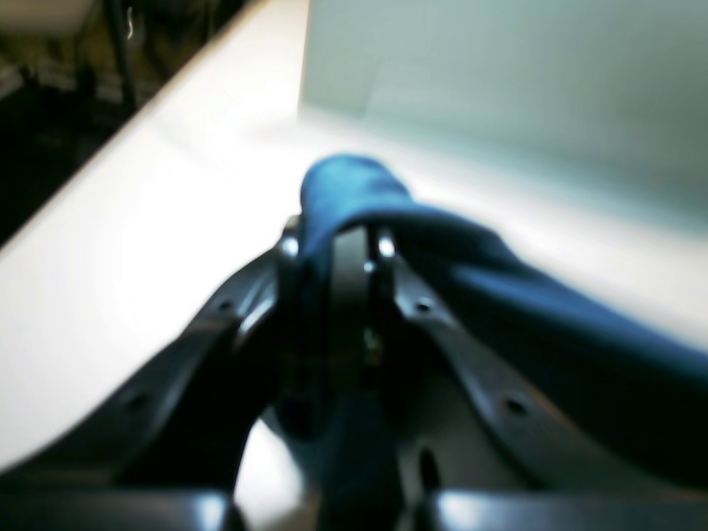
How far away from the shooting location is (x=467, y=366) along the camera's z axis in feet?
0.234

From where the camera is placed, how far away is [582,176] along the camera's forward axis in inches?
26.84

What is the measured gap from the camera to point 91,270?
1.355 feet

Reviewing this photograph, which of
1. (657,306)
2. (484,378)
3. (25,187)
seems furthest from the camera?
(25,187)

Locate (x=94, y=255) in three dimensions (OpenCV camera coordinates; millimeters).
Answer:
(-273, -10, 426)

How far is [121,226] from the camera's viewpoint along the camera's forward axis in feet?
1.514

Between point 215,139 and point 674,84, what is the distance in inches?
24.59

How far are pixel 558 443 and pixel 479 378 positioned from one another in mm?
14

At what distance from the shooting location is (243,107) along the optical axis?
0.681 metres

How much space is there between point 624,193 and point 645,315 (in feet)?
0.840

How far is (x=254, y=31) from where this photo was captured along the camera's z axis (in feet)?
3.024

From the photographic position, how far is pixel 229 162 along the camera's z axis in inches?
22.56

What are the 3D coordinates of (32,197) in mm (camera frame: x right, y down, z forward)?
(-575, -122, 716)

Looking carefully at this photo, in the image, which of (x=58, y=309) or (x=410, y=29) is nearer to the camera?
(x=58, y=309)

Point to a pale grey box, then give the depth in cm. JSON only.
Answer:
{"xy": [559, 83], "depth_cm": 60.8}

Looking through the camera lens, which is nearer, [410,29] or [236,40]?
[410,29]

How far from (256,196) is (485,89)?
37.1 cm

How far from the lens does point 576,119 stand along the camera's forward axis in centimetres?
63.2
